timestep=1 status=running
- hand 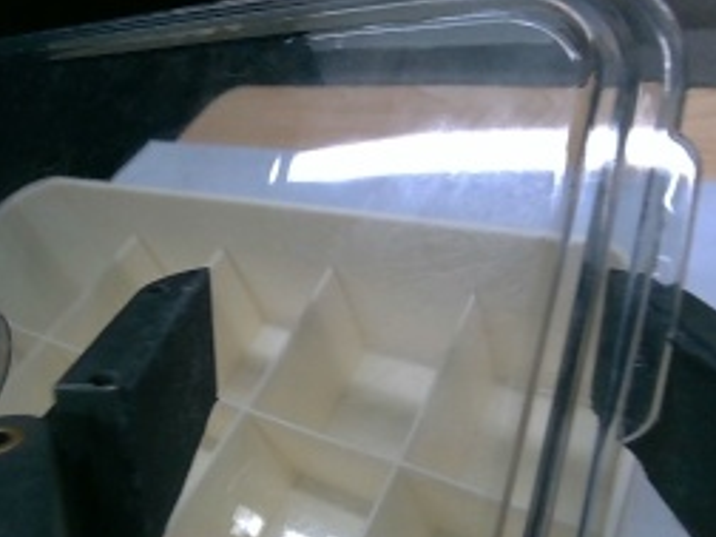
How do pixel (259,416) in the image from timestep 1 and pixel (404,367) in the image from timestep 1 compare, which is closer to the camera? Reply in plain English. In the comparison between pixel (259,416) in the image from timestep 1 and pixel (404,367) in the image from timestep 1, the closer to the camera is pixel (259,416) in the image from timestep 1.
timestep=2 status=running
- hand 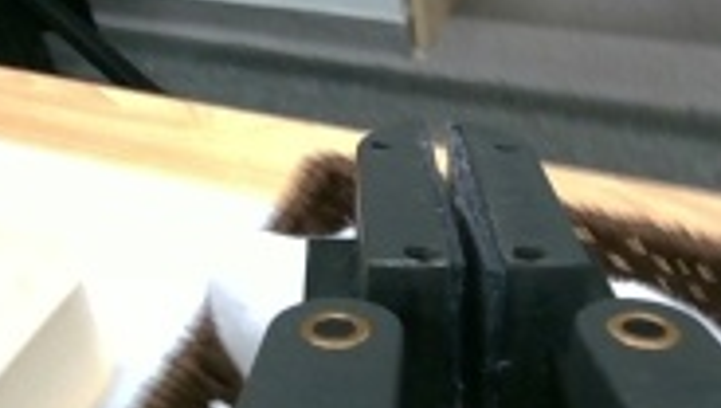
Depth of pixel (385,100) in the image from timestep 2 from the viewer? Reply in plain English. Pixel (385,100) in the image from timestep 2 appears at a camera distance of 154.4 cm.
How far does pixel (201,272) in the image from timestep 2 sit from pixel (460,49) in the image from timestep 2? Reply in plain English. Measured in 3D, the distance from pixel (460,49) in the image from timestep 2 to pixel (201,272) in the image from timestep 2 is 125.5 cm.
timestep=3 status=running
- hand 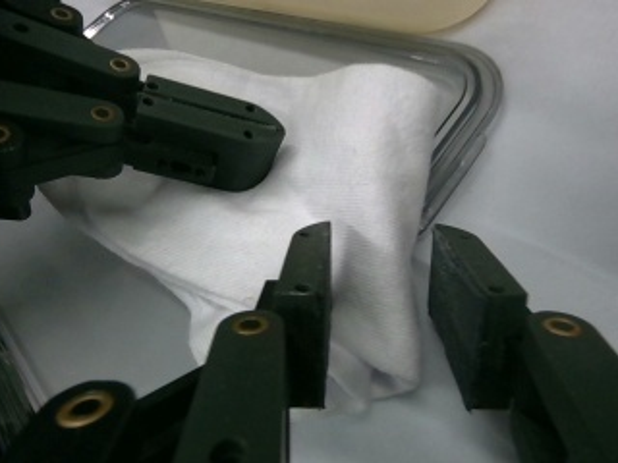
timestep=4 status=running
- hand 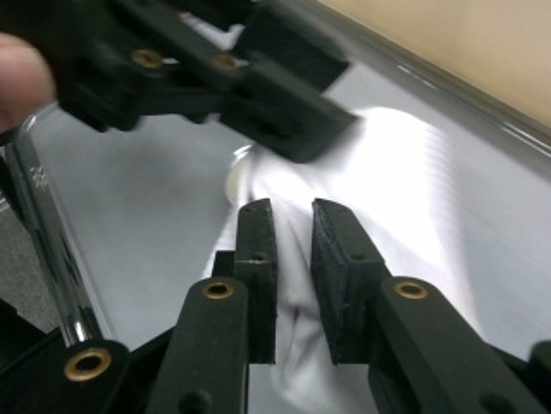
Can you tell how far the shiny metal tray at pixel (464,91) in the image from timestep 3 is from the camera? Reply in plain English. Seen from the camera, the shiny metal tray at pixel (464,91) in the image from timestep 3 lies at a depth of 14.3 cm.
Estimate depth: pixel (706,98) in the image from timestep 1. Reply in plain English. Seen from the camera, pixel (706,98) in the image from timestep 1 lies at a depth of 32.8 cm.
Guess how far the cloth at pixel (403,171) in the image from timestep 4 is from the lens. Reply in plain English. From where the picture was taken, the cloth at pixel (403,171) in the image from timestep 4 is about 10.6 cm away.
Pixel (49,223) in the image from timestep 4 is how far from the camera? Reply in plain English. Along the camera's viewing axis, pixel (49,223) in the image from timestep 4 is 17.9 cm out.
